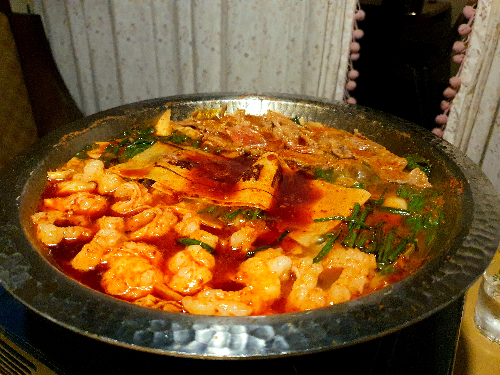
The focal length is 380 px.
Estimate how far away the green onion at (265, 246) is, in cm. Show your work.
Opposite edges: (245, 257), (288, 232)
Actual span ≈ 2.7 cm
Span in the image = √((288 − 245)² + (257 − 232)²) = 50 px
Distance from the camera = focal length × actual span / span in the image = 380 × 2.7 / 50 = 20.5 cm
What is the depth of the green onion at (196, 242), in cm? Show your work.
Opposite edges: (178, 239), (213, 248)
Actual span ≈ 2.0 cm
Span in the image = √((213 − 178)² + (248 − 239)²) = 36 px
Distance from the camera = focal length × actual span / span in the image = 380 × 2.0 / 36 = 21.1 cm
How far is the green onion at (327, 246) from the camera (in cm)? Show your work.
Opposite edges: (342, 229), (313, 263)
Actual span ≈ 2.4 cm
Span in the image = √((342 − 313)² + (263 − 229)²) = 45 px
Distance from the camera = focal length × actual span / span in the image = 380 × 2.4 / 45 = 20.3 cm
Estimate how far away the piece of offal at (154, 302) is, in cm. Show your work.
Opposite edges: (134, 301), (182, 311)
Actual span ≈ 2.2 cm
Span in the image = √((182 − 134)² + (311 − 301)²) = 49 px
Distance from the camera = focal length × actual span / span in the image = 380 × 2.2 / 49 = 17.1 cm
